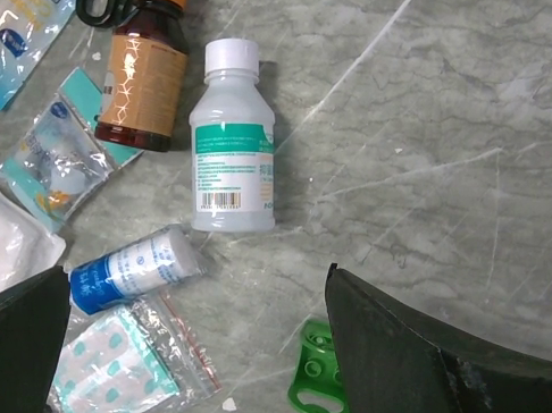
Would the white bottle seen at (x=231, y=120) remain out ahead of the end effector after it moves 3 inches forward? Return a boolean.
true

How far should you strafe to line up with the white bottle seen at (x=231, y=120)?
0.5 inches to the right

What side-to-side motion aligns the claw with the brown bottle seen at (x=150, y=50)?
1.2 inches to the left

Hey, is the white packet seen at (x=18, y=249) within 10 inches of your fingertips right now? Return a boolean.
true

Estimate how much forward motion is left before the fingertips come level with the brown bottle seen at (x=150, y=50).
roughly 5.6 inches

